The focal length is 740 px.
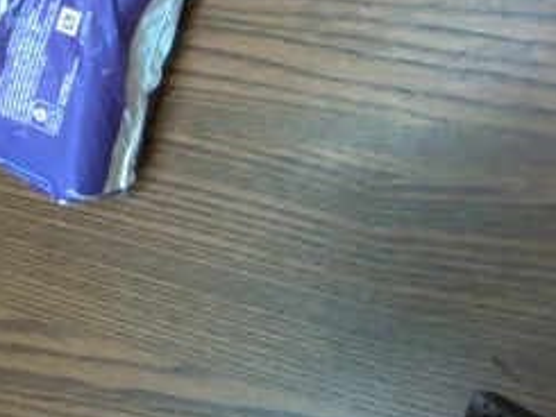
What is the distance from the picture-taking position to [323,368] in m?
0.293

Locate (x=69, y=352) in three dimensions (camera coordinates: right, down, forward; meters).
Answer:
(-0.092, 0.064, 0.320)

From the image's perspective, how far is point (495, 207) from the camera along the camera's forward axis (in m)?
0.271

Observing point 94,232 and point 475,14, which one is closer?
point 475,14

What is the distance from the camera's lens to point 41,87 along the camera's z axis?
242 mm

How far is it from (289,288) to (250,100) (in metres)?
0.073

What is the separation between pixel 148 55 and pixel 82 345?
0.443ft

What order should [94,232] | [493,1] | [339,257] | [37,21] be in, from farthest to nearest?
[94,232], [339,257], [493,1], [37,21]

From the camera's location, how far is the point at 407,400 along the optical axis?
28.7 cm

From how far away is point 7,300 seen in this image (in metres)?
0.325

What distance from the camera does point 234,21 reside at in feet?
0.927

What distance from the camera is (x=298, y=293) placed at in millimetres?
291

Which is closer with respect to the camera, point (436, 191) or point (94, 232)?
point (436, 191)

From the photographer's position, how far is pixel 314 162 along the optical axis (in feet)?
0.928

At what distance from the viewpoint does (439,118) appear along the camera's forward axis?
10.68 inches

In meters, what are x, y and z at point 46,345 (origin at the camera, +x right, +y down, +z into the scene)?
(-0.104, 0.063, 0.323)

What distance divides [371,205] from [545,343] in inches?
2.78

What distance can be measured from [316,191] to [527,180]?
0.068 m

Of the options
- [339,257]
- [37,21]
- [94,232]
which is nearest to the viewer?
[37,21]

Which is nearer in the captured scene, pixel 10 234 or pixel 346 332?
pixel 346 332

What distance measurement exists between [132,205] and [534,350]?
152mm

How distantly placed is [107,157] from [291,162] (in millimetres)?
70

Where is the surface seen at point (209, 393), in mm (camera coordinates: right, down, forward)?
(-29, 75, 306)
